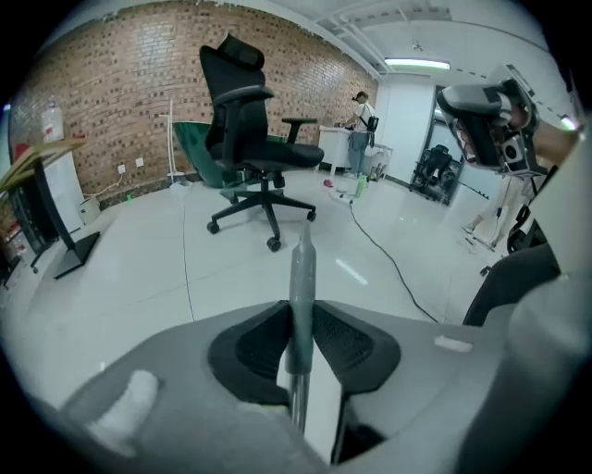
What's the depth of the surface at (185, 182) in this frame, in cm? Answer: 128.4 centimeters
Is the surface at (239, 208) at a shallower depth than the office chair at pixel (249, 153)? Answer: nope
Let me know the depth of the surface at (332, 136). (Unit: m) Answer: 2.003 meters
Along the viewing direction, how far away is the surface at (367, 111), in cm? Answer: 194.1 centimeters
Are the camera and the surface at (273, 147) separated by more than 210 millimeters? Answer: yep
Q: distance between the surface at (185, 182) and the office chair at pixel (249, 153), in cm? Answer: 139.4 centimeters
